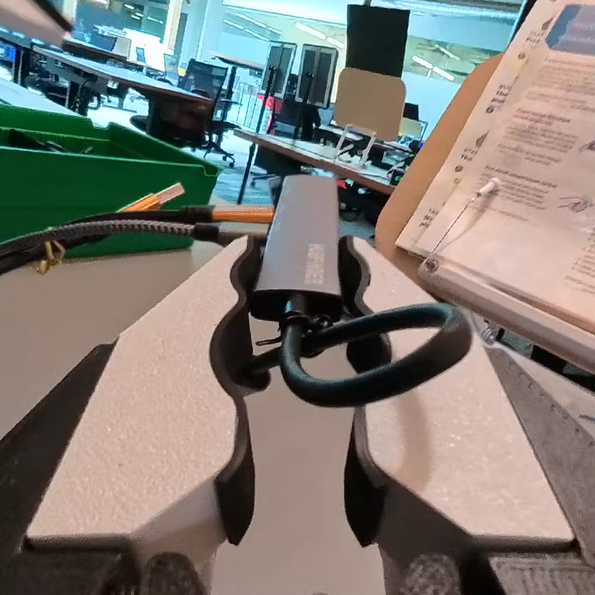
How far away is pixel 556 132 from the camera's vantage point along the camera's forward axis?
0.41 meters

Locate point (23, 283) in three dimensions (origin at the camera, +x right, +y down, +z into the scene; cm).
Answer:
(-22.3, -1.1, 42.1)

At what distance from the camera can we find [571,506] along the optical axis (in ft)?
0.22

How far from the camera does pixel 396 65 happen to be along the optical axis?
1.90 metres

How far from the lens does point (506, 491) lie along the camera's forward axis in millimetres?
69

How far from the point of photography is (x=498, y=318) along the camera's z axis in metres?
0.39

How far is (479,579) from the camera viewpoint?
0.207ft

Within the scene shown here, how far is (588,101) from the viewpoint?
0.41 metres

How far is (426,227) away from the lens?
1.426 feet

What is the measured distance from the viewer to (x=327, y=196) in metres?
0.17
